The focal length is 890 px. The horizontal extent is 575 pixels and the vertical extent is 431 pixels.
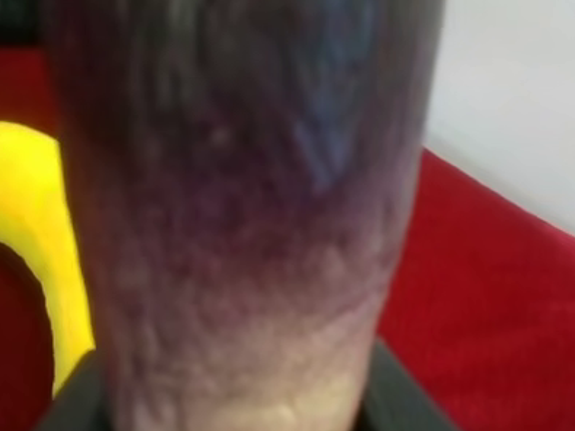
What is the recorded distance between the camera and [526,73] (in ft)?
1.457

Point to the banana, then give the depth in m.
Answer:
(12, 192), 0.346 m

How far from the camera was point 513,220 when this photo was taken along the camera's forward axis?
442 millimetres

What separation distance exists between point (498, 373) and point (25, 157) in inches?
8.63

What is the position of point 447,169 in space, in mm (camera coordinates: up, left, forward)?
(23, -81, 452)

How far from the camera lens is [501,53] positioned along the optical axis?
0.444m

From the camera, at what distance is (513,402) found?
386mm

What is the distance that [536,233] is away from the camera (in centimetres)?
44.0

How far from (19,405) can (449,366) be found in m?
0.179

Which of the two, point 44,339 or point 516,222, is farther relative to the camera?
point 516,222

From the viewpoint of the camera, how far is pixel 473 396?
384 millimetres

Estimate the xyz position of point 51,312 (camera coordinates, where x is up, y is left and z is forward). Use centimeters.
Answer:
(-3.7, 9.1, 34.4)

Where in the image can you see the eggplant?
[246,133]

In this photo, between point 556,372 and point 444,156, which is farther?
point 444,156

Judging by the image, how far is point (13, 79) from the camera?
1.402 ft

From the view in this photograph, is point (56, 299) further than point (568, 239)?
No

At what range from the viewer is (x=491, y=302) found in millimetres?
413

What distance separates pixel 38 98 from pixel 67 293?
0.130 m

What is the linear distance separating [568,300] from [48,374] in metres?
0.237
